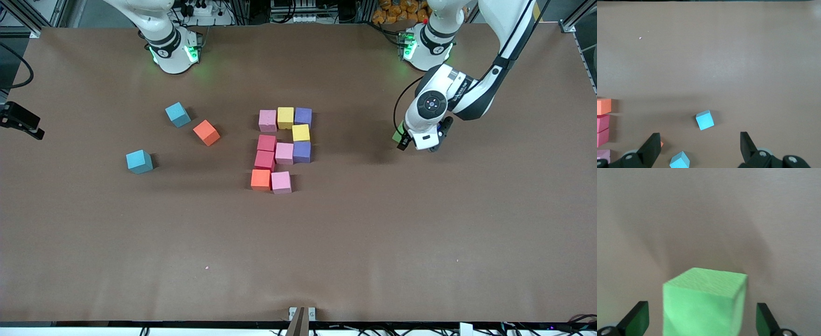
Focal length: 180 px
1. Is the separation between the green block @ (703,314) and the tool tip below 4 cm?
Yes.
